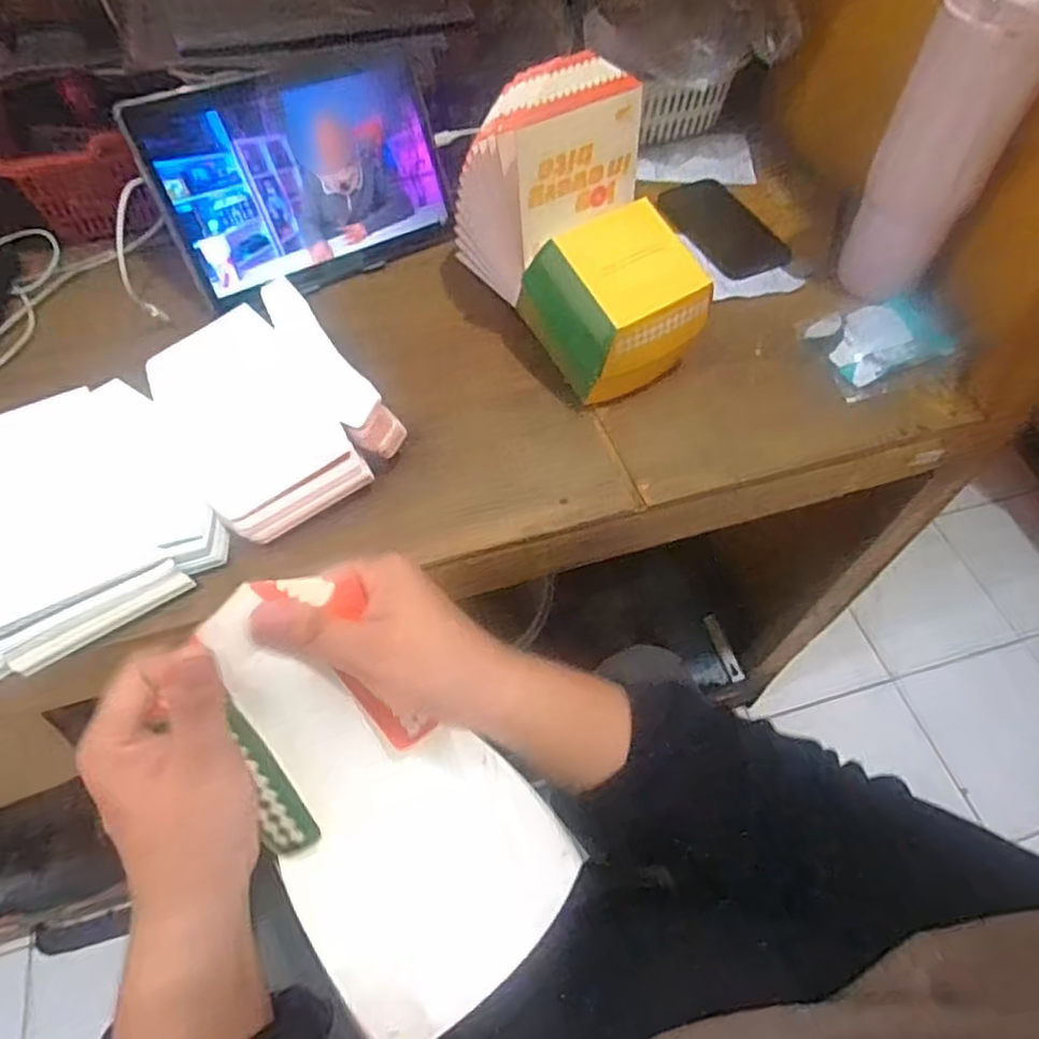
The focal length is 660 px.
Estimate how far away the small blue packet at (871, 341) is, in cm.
58.5
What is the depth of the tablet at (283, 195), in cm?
59.5
